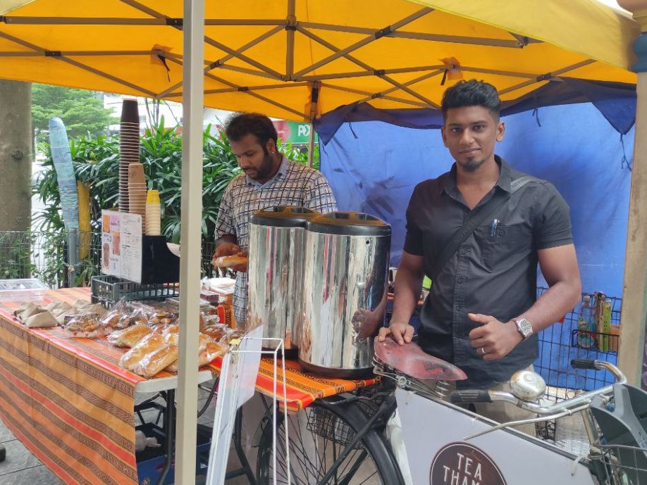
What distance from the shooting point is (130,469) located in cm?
237

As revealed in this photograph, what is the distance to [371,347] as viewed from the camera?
2387 mm

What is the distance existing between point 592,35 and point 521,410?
62.5 inches

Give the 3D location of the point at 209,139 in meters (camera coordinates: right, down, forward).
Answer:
(-1.44, -1.31, 7.55)

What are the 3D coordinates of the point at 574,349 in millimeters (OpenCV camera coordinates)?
(1648, 704, 3810)

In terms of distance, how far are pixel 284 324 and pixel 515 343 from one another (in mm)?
945

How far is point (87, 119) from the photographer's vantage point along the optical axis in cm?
3111

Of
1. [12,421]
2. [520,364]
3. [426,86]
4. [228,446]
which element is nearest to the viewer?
[228,446]

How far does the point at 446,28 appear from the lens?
10.9ft

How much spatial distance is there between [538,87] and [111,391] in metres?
3.26

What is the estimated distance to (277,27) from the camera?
371 cm

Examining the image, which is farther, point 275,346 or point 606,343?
point 606,343

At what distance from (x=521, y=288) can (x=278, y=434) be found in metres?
1.28

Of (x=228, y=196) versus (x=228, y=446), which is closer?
(x=228, y=446)

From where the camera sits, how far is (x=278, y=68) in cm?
467

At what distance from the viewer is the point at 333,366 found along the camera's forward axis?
233 centimetres

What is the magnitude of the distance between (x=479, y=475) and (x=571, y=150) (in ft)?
8.87

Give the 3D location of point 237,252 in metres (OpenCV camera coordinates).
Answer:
(-0.47, 0.05, 3.28)

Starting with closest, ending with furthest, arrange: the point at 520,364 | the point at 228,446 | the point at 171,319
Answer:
the point at 228,446 < the point at 520,364 < the point at 171,319

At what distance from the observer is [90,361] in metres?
2.56

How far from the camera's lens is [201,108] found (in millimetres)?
1867

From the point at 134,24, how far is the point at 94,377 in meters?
2.05

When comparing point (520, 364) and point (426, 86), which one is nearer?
point (520, 364)
